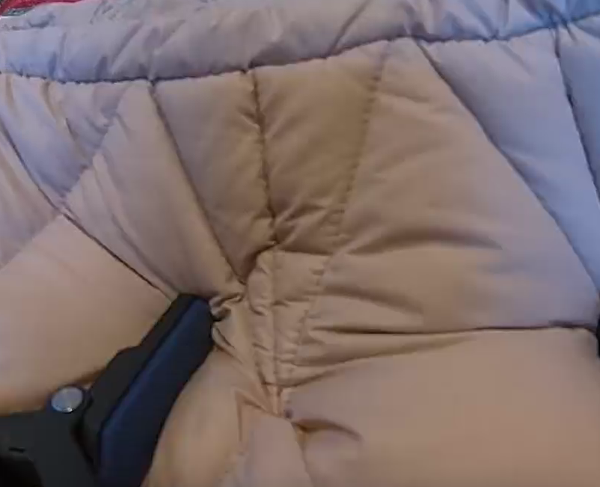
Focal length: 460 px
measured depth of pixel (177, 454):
0.08 m
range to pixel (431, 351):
0.09 m
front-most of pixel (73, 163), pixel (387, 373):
Pixel (387, 373)
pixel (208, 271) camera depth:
0.11 m
